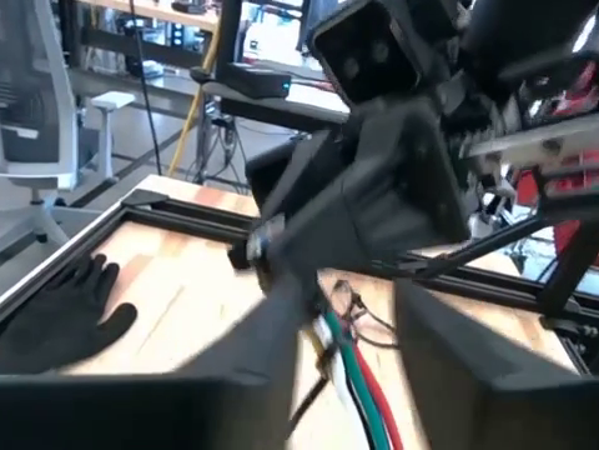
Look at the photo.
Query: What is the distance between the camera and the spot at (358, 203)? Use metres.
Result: Around 0.143m.
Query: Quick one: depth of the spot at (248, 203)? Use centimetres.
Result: Around 80.4cm.
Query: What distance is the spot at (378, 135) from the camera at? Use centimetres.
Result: Around 15.7cm.
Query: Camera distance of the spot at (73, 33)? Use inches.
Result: Around 120.2in.
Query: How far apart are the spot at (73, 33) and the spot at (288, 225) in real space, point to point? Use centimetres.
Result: Around 364.9cm.
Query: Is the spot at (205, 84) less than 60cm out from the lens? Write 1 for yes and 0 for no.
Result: 0
